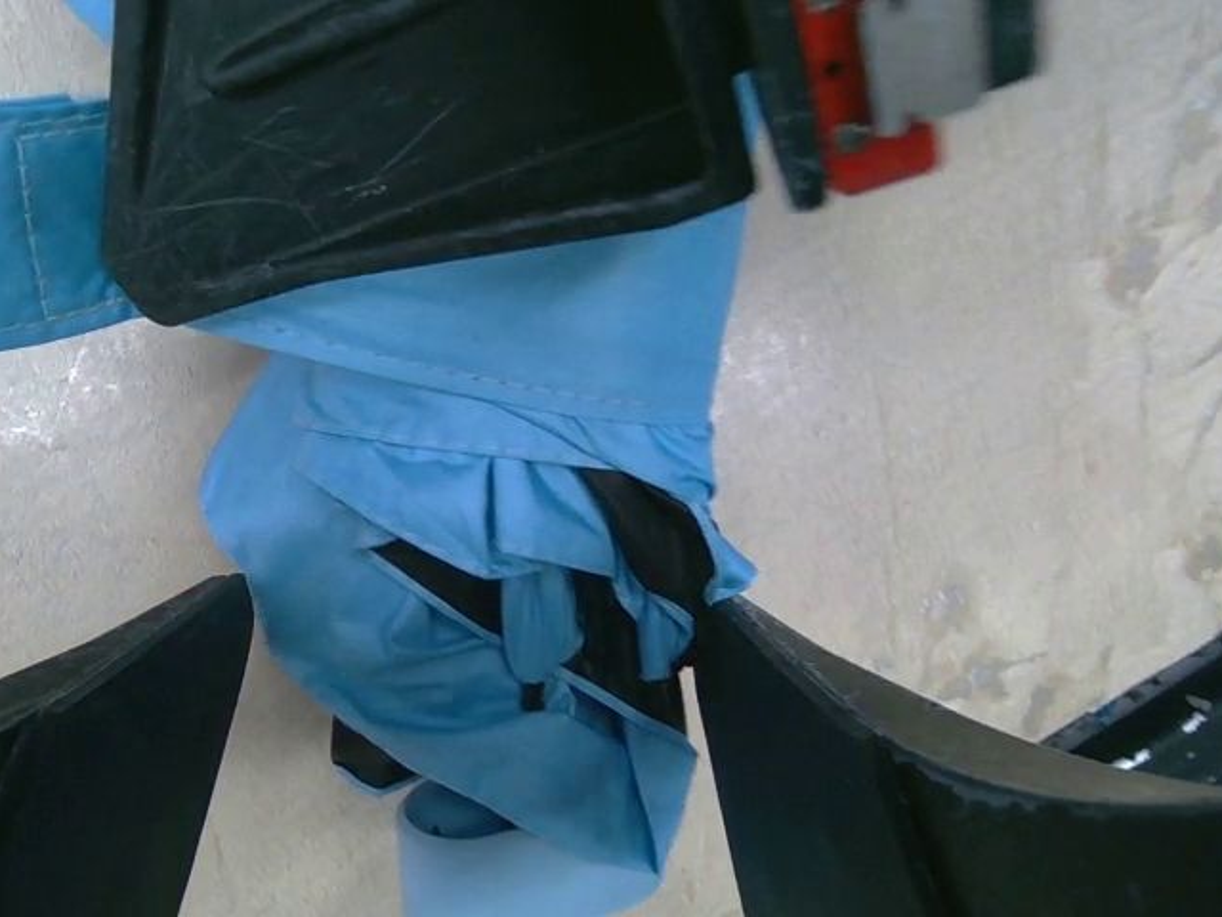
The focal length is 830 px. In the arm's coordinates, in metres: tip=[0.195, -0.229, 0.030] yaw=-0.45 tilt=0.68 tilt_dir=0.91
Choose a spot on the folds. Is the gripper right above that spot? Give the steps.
Folds: pixel (606, 593)
Where the gripper would land: (467, 597)
Error right in the image: about 0.018 m
Error up in the image: about 0.009 m
Image right, in the arm's axes = (cos(yaw), sin(yaw)) = (cos(-0.45), sin(-0.45)) = (0.900, -0.435)
Image up, in the arm's axes = (-sin(yaw), cos(yaw)) = (0.435, 0.900)
Move = error right * image right + error up * image up = 0.018 * (0.900, -0.435) + 0.009 * (0.435, 0.900) = (0.020, 0.000) m
Target = tip + move = (0.195, -0.229) + (0.020, 0.000) = (0.215, -0.229) m
Distance to move = sqrt(0.020^2 + 0.000^2) = 0.02000 m
Lined up (within 0.02 m)? 0.02000 >= 0.02, so no
